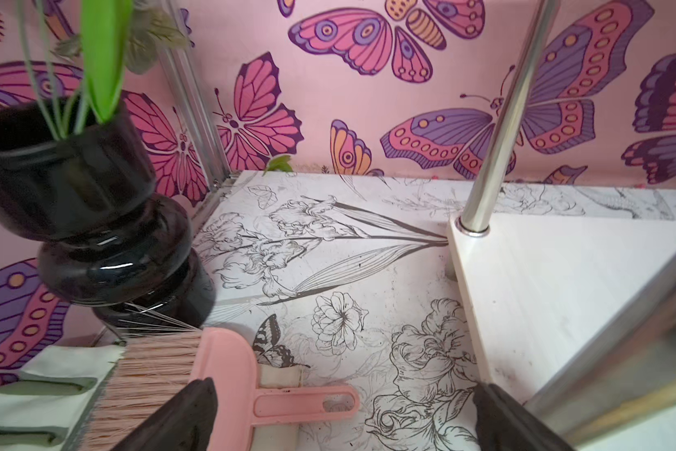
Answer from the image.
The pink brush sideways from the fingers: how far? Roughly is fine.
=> Left by 7 cm
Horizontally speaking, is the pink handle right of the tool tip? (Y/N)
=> N
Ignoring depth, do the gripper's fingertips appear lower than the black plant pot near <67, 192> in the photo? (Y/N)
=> Y
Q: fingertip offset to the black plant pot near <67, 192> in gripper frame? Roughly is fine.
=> Left by 17 cm, up by 4 cm, forward by 10 cm
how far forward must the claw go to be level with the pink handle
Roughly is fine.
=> 7 cm
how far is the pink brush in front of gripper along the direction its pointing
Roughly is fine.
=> 7 cm
